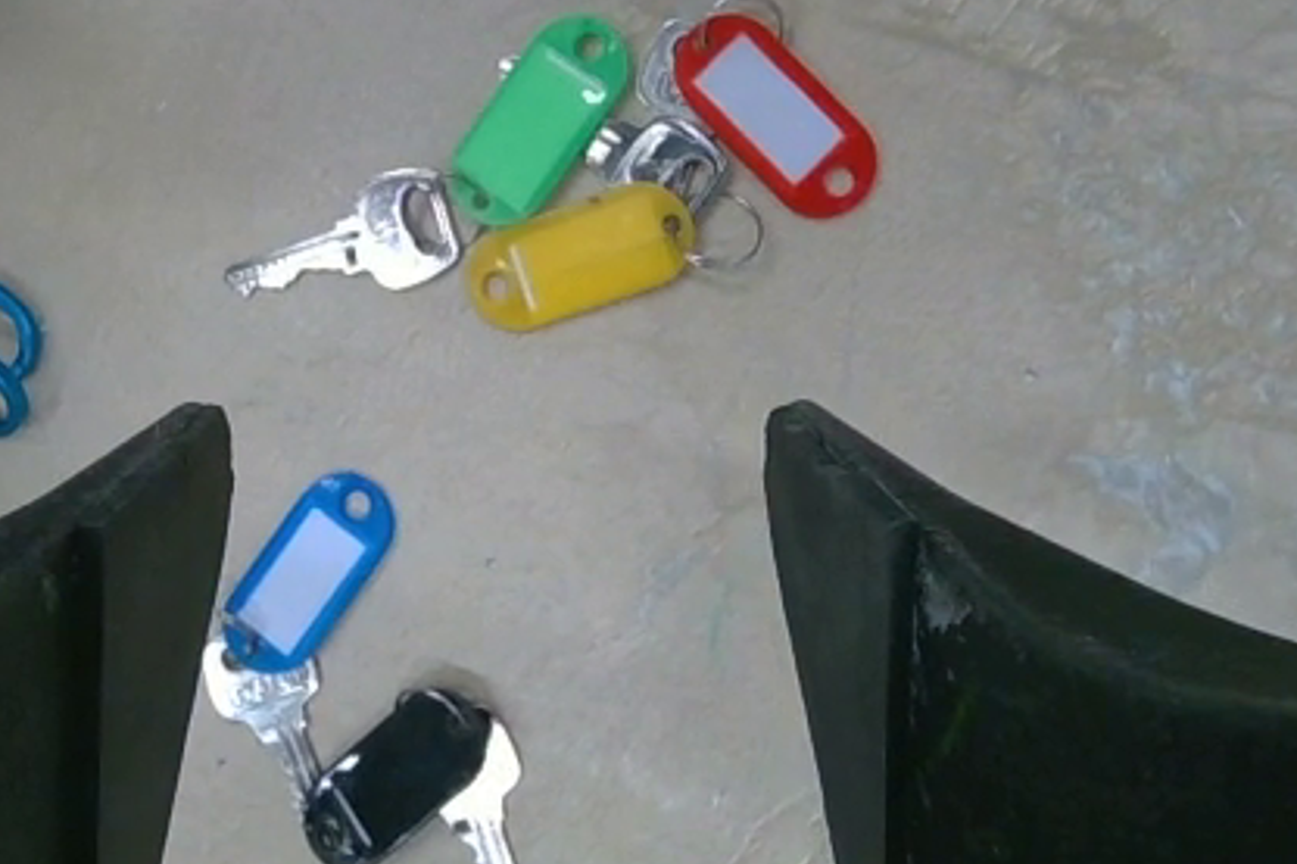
If the image were rotated by two quarter turns, would the blue-tagged key at (335, 538) sit on the left or right? Answer in JSON.
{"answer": "right"}
If a push sent the red tag at (743, 79) sliding away from the black-tagged key at (416, 762), which direction would it head from the camera's viewpoint, left or right? Answer in JSON.
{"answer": "right"}
Suppose a caption reads 'the red tag at (743, 79) appears on the right side of the blue-tagged key at (335, 538)'. Is the caption correct? Answer in JSON.
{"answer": "yes"}
In standard image pixel coordinates, would the check x(the silver key at (250, 700)) > x(the green tag at (528, 138)) pass? Answer in JSON.
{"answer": "no"}
If the silver key at (250, 700) were pushed directly toward the centre of the photo, which way would it move in the image, right or left? Answer in JSON.
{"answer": "right"}
